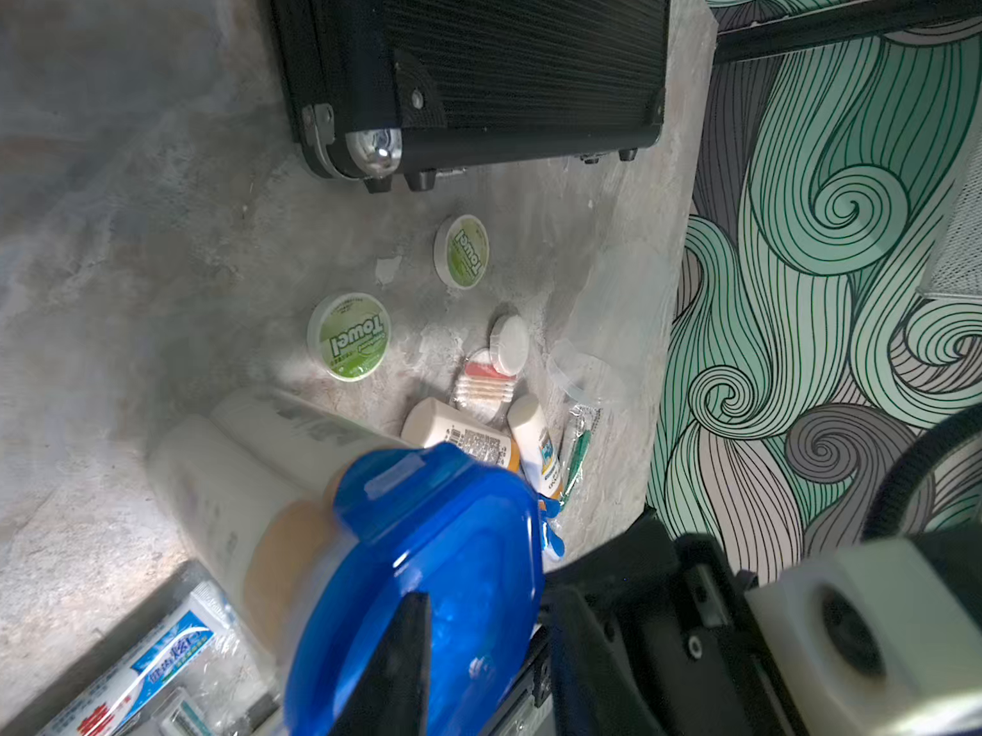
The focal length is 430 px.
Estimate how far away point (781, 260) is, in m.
0.647
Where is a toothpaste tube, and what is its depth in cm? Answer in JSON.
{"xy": [122, 692], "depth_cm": 17.7}
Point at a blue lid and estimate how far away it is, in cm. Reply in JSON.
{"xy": [442, 516], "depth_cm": 10.7}
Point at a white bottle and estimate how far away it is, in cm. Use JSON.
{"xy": [527, 422], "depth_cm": 35.9}
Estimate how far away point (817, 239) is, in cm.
61.7
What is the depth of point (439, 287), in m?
0.283
